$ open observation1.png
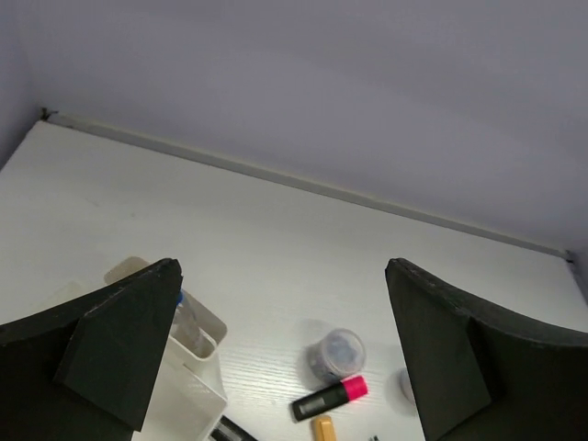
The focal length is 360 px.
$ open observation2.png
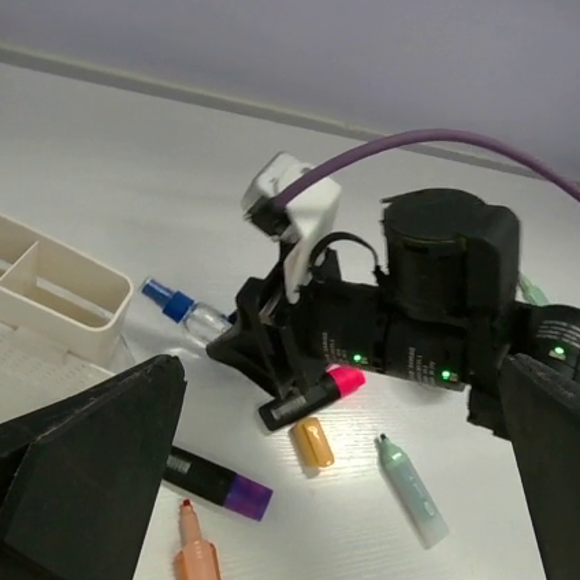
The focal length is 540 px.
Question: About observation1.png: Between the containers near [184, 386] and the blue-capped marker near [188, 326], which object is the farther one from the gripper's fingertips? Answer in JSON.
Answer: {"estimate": "containers"}

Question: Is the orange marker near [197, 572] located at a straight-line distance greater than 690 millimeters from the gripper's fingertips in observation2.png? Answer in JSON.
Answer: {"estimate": false}

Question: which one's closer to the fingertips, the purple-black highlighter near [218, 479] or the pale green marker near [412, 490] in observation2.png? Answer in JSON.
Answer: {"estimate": "purple-black highlighter"}

